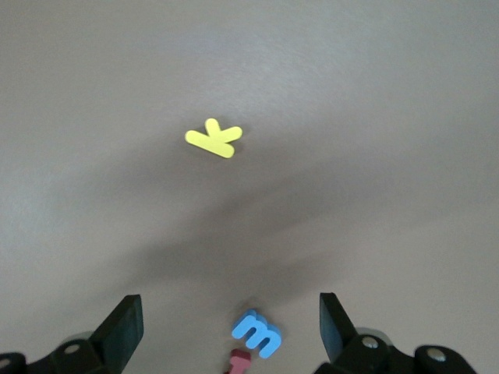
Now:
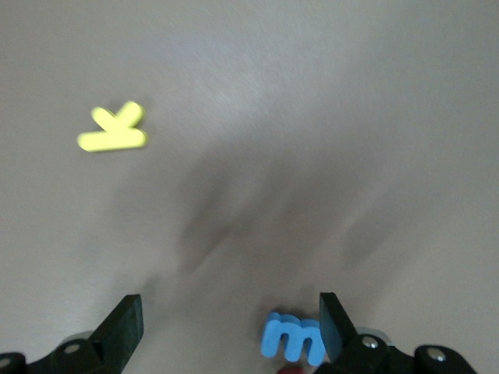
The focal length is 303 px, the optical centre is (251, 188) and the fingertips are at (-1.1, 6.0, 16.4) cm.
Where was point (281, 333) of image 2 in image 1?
[251, 327]
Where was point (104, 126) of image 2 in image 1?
[209, 132]
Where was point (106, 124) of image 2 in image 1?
[212, 132]
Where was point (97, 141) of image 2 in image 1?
[198, 139]
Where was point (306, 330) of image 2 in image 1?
[269, 332]
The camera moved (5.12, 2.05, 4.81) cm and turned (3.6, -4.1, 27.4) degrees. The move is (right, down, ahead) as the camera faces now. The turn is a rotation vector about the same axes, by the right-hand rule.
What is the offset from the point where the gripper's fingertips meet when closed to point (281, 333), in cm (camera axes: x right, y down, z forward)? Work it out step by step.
Same point in image 1: (251, 327)
Lens distortion: small
With the camera's turn undone = (251, 327) rotated by (-3.6, 4.1, -27.4) degrees = (344, 330)
Shift in x = 344 − 281 = 63 px
Pixels from centre = 344 − 251 = 93 px
Depth = (focal length × move right − pixels from centre × move ahead) / shift = (303 × 5.12 − 93 × 4.81) / 63 = (1551.36 − 447.33) / 63 = 1104.03 / 63 = 17.5 cm
Right of the camera = (x − centre x) × depth / focal length = (281 − 251) × 17.5 / 303 = 1.7 cm
Down from the camera = (y − centre y) × depth / focal length = (333 − 188) × 17.5 / 303 = 8.4 cm
Offset = (right, down, depth) − fingertips = (1.7, 8.4, 17.5) − (-1.1, 6.0, 16.4) = (2.8, 2.4, 1.1) cm
If I closed now, would that point be between the fingertips? no
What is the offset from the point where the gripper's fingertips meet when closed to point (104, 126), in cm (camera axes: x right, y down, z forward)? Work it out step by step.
Same point in image 1: (209, 132)
Lens distortion: small
With the camera's turn undone = (209, 132) rotated by (-3.6, 4.1, -27.4) degrees = (214, 171)
Shift in x = 214 − 104 = 110 px
Pixels from centre = 214 − 251 = -37 px
Depth = (focal length × move right − pixels from centre × move ahead) / shift = (303 × 5.12 − (-37) × 4.81) / 110 = (1551.36 − (-177.97)) / 110 = 1729.33 / 110 = 15.7 cm
Right of the camera = (x − centre x) × depth / focal length = (104 − 251) × 15.7 / 303 = -7.6 cm
Down from the camera = (y − centre y) × depth / focal length = (126 − 188) × 15.7 / 303 = -3.2 cm
Offset = (right, down, depth) − fingertips = (-7.6, -3.2, 15.7) − (-1.1, 6.0, 16.4) = (-6.5, -9.2, -0.7) cm
If I closed now, would that point be between the fingertips? no
